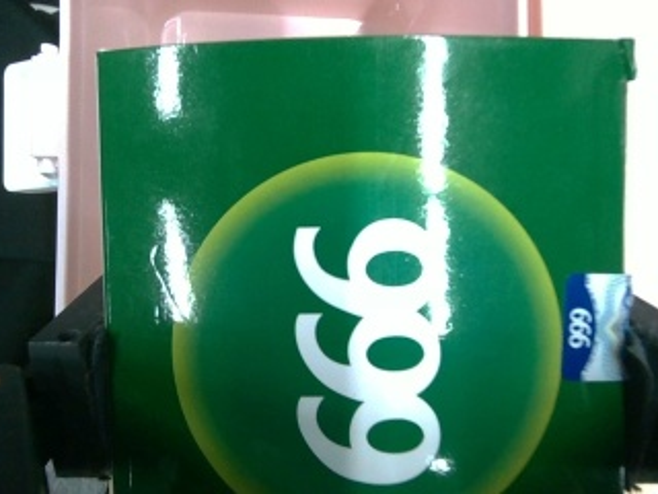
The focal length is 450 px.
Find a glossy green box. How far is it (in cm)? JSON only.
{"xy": [362, 184], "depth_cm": 6.3}
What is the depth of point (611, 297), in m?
0.066
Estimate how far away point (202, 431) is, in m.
0.068
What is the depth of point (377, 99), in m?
0.062
